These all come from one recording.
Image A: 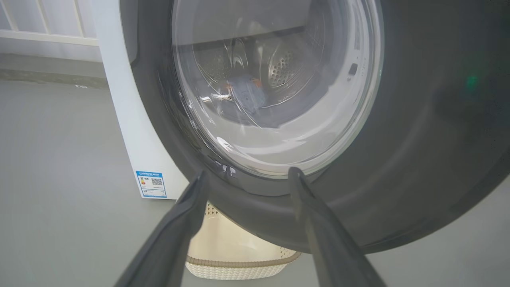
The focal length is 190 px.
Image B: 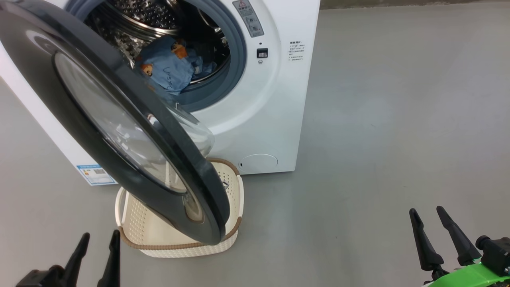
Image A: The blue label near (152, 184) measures 0.069 m across.
